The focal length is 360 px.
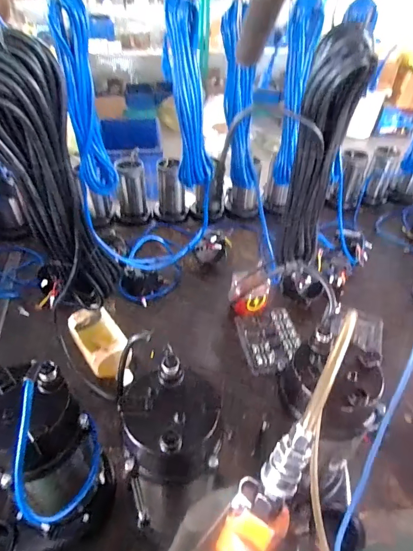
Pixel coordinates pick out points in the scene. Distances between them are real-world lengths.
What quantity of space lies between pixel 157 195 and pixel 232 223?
29.3 cm

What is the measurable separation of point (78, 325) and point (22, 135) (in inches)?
21.71

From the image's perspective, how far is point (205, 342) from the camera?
0.901 m

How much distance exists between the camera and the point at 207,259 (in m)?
1.100

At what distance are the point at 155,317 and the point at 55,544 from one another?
52.2 centimetres

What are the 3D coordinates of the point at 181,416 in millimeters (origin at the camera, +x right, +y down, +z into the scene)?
(-28, 156, 401)

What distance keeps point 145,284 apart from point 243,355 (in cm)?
34.3

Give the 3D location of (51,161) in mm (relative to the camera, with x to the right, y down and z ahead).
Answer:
(-169, -123, 396)

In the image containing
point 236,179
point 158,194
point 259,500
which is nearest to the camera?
point 259,500

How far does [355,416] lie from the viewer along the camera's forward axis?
456mm

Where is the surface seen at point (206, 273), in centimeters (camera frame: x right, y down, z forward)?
(0.0, -0.6, 110.9)

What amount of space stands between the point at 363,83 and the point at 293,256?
0.265 m

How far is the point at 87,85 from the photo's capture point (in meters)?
0.671

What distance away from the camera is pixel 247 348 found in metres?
0.882

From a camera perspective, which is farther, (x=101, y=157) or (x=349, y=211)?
(x=349, y=211)

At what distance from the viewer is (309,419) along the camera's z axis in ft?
0.770

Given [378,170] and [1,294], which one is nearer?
[1,294]

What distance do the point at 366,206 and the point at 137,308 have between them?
89.6 centimetres

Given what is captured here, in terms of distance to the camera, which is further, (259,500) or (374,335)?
(374,335)

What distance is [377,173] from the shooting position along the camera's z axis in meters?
1.285

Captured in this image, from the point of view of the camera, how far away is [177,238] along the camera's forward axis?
130.6 cm

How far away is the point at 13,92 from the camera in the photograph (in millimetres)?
336

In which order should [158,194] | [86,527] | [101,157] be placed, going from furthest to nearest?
[158,194] → [101,157] → [86,527]
